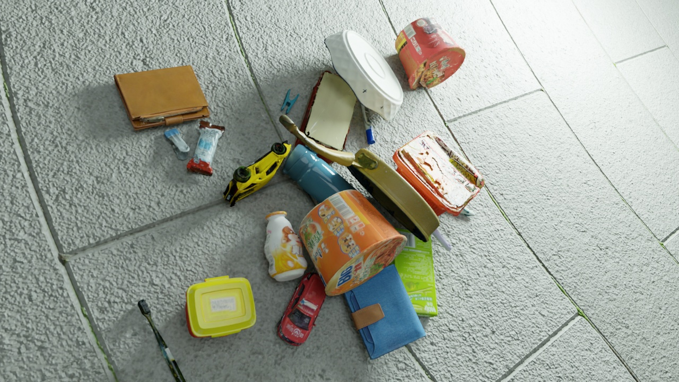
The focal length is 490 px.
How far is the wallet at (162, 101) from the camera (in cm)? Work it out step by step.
Endpoints: (123, 103), (202, 91)
Physical size ≈ 13.6 cm
Apparent size = √((202 − 123)² + (103 − 91)²) = 80 px
Distance from the camera = focal length × physical size ÷ apparent size = 490 × 13.6 ÷ 80 = 83.3 cm
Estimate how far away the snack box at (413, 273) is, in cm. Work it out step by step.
Endpoints: (410, 233), (419, 316)
Physical size ≈ 15.3 cm
Apparent size = √((419 − 410)² + (316 − 233)²) = 83 px
Distance from the camera = focal length × physical size ÷ apparent size = 490 × 15.3 ÷ 83 = 90.3 cm
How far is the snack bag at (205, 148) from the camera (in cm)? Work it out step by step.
Endpoints: (212, 124), (198, 173)
Physical size ≈ 8.6 cm
Apparent size = √((212 − 198)² + (173 − 124)²) = 51 px
Distance from the camera = focal length × physical size ÷ apparent size = 490 × 8.6 ÷ 51 = 82.6 cm
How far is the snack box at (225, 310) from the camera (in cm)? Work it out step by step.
Endpoints: (185, 306), (255, 306)
Physical size ≈ 10.0 cm
Apparent size = 255 − 185 = 70 px
Distance from the camera = focal length × physical size ÷ apparent size = 490 × 10.0 ÷ 70 = 70.0 cm
